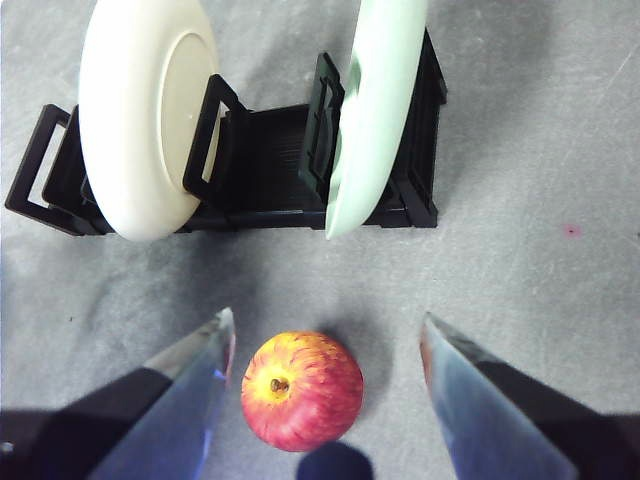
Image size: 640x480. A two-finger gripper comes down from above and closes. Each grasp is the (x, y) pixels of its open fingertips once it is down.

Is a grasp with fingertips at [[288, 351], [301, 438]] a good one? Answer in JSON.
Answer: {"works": false, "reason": "too_narrow"}

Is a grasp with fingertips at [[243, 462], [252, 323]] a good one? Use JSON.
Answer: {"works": false, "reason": "slips"}

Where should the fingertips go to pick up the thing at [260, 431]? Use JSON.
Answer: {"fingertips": [[296, 467], [315, 318]]}

